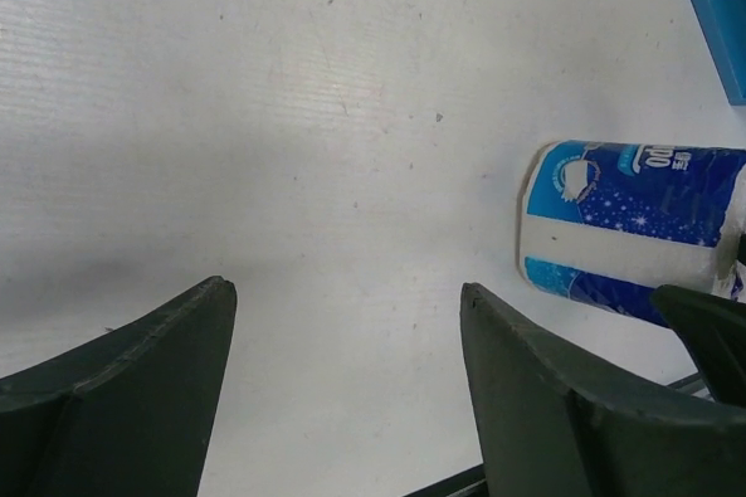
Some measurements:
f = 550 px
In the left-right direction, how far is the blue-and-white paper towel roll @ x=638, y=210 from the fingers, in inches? Close to 5.9 inches to the right.
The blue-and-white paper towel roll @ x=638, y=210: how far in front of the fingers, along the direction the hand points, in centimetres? Approx. 11.0 centimetres.
